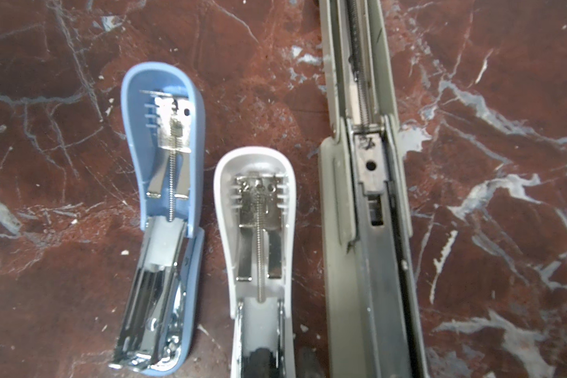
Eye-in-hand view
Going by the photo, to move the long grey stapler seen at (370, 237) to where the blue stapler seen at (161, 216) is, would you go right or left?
left
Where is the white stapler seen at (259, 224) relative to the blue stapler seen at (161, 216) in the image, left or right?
right
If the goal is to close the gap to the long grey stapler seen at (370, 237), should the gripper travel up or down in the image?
up
